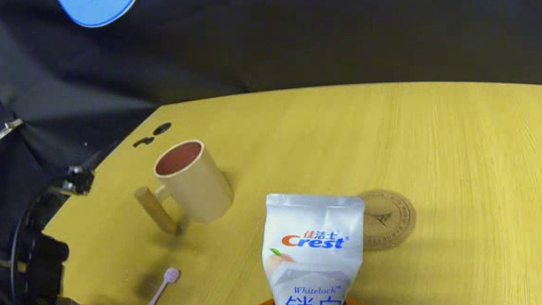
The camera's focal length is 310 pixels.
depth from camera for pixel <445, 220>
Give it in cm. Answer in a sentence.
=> From the viewpoint of this photo, pixel <445, 220> is 28.1 cm away.
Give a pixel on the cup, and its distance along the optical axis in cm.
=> <192, 182>, 36.5 cm
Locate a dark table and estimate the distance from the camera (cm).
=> I don't see any dark table in this image.
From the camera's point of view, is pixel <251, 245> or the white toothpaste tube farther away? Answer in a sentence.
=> Of the white toothpaste tube and pixel <251, 245>, the more remote from the camera is pixel <251, 245>.
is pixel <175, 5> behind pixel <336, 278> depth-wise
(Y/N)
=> Y
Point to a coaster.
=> <385, 218>
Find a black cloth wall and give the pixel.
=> <305, 32>
